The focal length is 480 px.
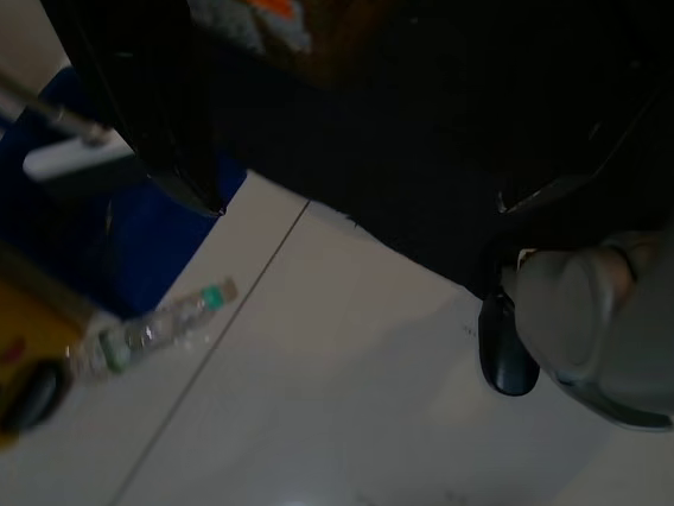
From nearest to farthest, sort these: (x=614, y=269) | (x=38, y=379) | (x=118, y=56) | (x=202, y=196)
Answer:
(x=118, y=56), (x=202, y=196), (x=614, y=269), (x=38, y=379)

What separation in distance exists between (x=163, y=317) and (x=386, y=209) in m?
0.33

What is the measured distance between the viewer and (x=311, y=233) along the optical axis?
632 mm

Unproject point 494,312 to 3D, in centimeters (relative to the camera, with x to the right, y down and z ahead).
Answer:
(18.1, 6.9, 56.2)

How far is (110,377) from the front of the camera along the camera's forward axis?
23.64 inches

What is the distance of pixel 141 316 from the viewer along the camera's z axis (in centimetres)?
63.2

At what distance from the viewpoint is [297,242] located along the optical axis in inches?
24.86

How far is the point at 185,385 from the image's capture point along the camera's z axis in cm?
61.7

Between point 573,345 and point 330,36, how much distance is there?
462 mm

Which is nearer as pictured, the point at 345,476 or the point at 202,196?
the point at 202,196

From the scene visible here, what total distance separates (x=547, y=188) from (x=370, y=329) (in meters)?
0.54

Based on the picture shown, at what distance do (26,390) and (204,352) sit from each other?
21.4cm

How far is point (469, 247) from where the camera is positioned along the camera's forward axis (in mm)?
652

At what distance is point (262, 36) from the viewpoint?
62.8 centimetres

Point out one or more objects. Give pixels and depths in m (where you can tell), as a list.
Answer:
- plastic bottle (157,326): 0.622 m
- blue dustpan (62,231)

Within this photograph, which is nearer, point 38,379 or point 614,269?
point 614,269

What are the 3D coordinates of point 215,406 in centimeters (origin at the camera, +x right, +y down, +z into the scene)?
(-15.6, 19.7, 61.4)

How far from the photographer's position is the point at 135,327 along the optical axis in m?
0.62
